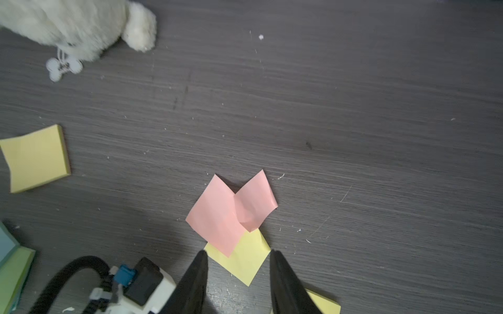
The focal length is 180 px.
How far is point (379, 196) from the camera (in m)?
0.249
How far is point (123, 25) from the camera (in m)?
0.255
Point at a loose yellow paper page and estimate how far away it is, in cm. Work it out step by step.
Position in the image: (244, 263)
Edges: (224, 268), (254, 230)
Apparent size = sqrt((254 - 224)^2 + (268 - 230)^2) = 48 px
Physical size ≈ 6.3 cm
Depth = focal length * physical size / apparent size = 180 * 6.3 / 48 = 23.6 cm
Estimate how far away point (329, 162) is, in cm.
25.8
